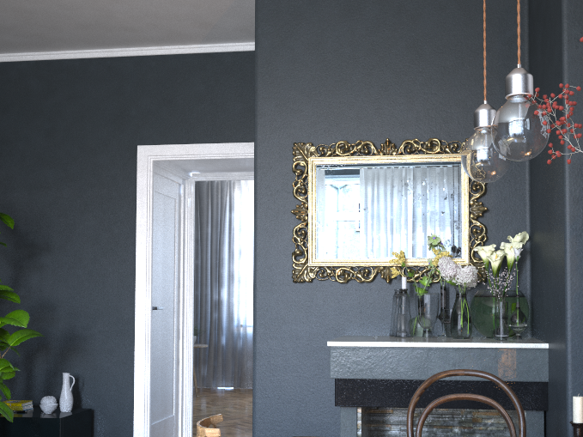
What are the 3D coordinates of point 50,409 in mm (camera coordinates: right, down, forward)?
(-1627, 1288, 5165)

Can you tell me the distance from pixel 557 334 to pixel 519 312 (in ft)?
1.71

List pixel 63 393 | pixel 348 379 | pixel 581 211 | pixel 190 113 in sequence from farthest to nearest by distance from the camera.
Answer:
pixel 190 113 > pixel 63 393 > pixel 348 379 > pixel 581 211

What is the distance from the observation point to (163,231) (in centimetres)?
604

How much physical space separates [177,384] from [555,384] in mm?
3793

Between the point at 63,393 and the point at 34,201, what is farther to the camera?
the point at 34,201

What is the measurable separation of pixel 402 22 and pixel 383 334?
1.70 m

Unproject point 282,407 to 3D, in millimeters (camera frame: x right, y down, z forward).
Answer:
(-48, 1031, 4110)

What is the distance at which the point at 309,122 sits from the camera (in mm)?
4251

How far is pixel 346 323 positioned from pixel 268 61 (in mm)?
1523

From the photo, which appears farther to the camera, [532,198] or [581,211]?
[532,198]

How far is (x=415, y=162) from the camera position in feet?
13.4

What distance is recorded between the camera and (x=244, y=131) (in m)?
5.51

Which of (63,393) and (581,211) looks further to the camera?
(63,393)

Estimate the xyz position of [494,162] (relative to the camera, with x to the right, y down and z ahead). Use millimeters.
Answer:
(442, -122, 1650)

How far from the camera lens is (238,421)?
23.6 feet

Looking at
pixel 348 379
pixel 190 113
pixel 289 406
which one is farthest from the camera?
pixel 190 113

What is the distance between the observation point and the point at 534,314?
379 cm

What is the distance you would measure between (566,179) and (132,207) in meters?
3.50

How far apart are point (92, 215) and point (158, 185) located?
56cm

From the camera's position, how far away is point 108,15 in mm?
5095

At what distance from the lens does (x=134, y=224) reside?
560 cm

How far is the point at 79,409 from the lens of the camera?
17.6ft
